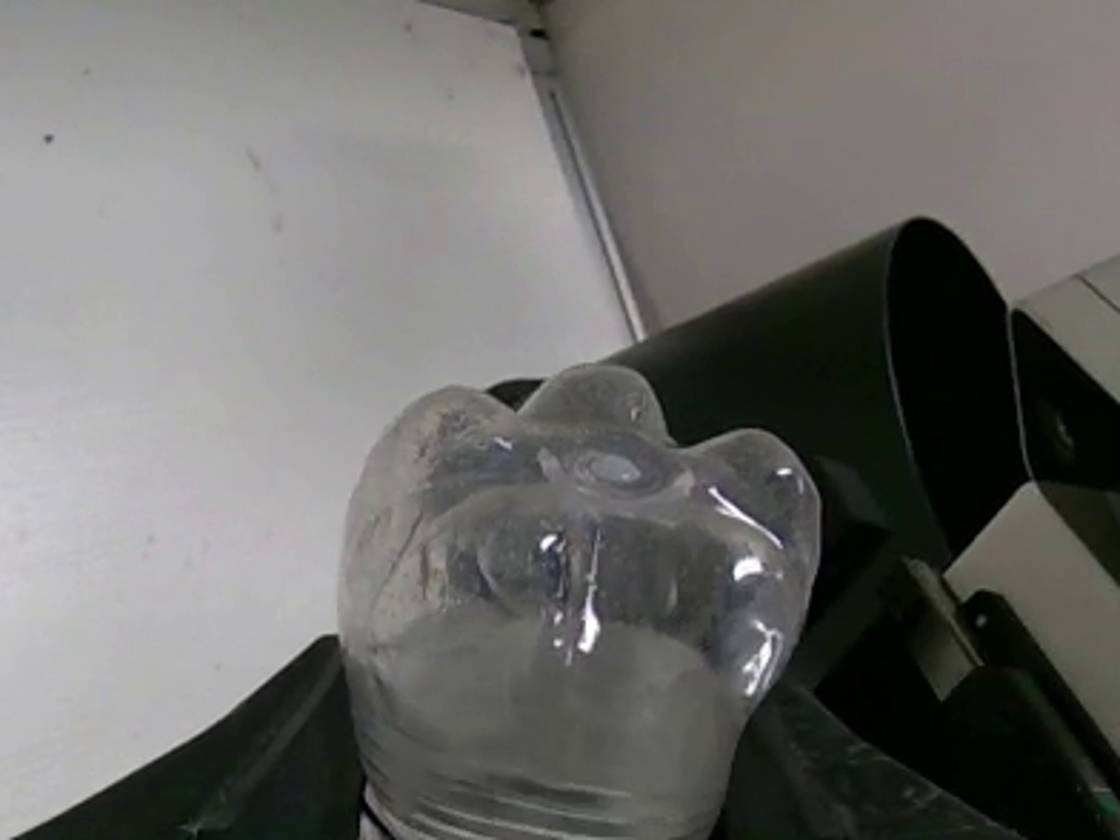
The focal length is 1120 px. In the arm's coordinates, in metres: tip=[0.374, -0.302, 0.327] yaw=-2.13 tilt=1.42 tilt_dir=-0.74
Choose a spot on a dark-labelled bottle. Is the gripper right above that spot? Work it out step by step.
Dark-labelled bottle: pixel (572, 615)
Where the gripper would land: (549, 666)
Error right in the image ~ -0.015 m (measured parallel to the ground, though from here the point appears right of the landing spot)
Error up in the image ~ -0.001 m
Image right, in the arm's axes = (cos(yaw), sin(yaw)) = (cos(-2.13), sin(-2.13)) = (-0.531, -0.848)
Image up, in the arm's axes = (-sin(yaw), cos(yaw)) = (0.848, -0.531)
Move = error right * image right + error up * image up = -0.015 * (-0.531, -0.848) + (-0.001) * (0.848, -0.531) = (0.007, 0.013) m
Target = tip + move = (0.374, -0.302) + (0.007, 0.013) = (0.381, -0.289) m
Distance to move = sqrt(0.007**2 + 0.013**2) = 0.015 m
Lined up (within 0.02 m)? 0.015 < 0.02, so yes
